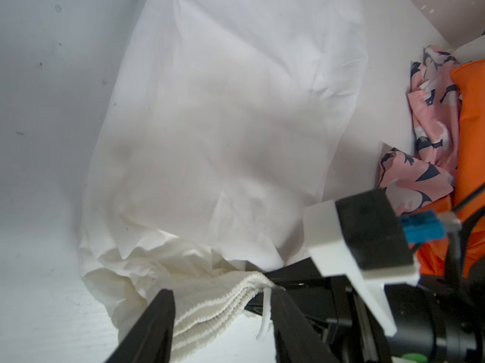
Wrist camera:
quick one: wrist camera frame, up or down for the fingers to point at the white cloth at (232, 103)
=> Up
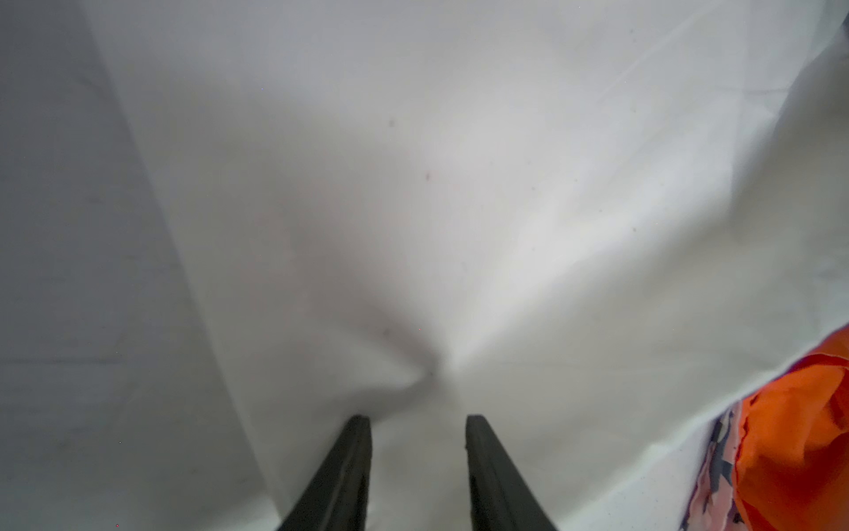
quick one: wrist camera frame, up or down for the fingers to point at the white cloth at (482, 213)
=> Up
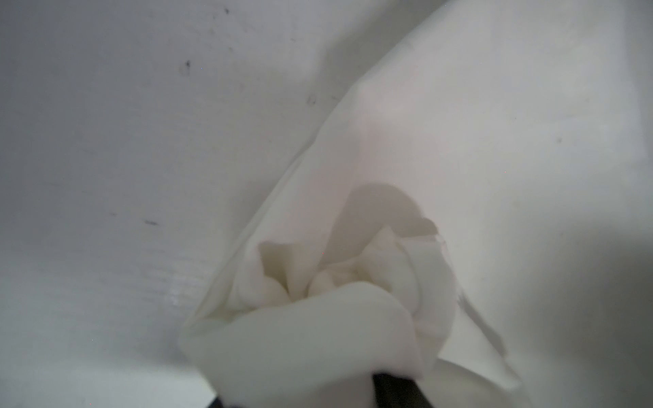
quick one: wrist camera frame, up or down for the fingers to point at the cloth at (486, 135)
=> Up
